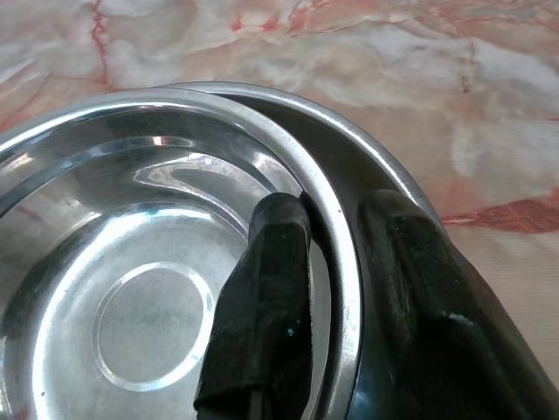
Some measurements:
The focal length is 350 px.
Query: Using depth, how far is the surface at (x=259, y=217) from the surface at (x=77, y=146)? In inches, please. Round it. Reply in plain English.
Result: The straight-line distance between the surface at (x=259, y=217) and the surface at (x=77, y=146) is 3 inches.
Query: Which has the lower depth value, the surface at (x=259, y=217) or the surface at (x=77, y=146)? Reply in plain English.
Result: Comparing the surface at (x=259, y=217) and the surface at (x=77, y=146), the smaller distance from the camera belongs to the surface at (x=259, y=217).
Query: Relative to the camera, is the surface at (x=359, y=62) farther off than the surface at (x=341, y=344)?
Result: yes
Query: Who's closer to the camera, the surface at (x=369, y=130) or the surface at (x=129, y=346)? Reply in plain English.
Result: Of the surface at (x=369, y=130) and the surface at (x=129, y=346), nearest the camera position is the surface at (x=129, y=346).
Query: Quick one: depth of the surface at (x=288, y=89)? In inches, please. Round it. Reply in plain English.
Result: The range from the camera to the surface at (x=288, y=89) is 8 inches.
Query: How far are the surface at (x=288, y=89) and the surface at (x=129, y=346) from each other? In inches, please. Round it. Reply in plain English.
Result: The surface at (x=288, y=89) and the surface at (x=129, y=346) are 6 inches apart.
